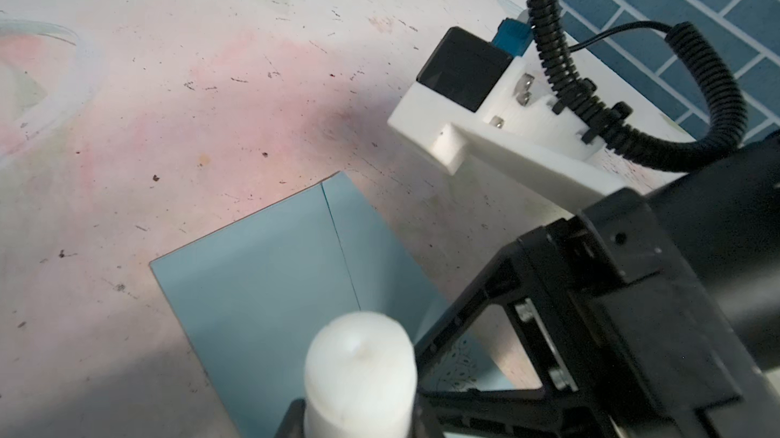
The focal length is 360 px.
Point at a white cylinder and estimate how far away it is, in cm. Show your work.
Position in the image: (360, 363)
Endpoints: (306, 404), (412, 404)
Size in pixels = 412 − 306 = 106 px
True size ≈ 2.0 cm
Depth = focal length × true size ÷ size in pixels = 360 × 2.0 ÷ 106 = 6.8 cm
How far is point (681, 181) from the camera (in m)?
0.118
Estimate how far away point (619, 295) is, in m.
0.087
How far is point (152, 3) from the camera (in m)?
0.253
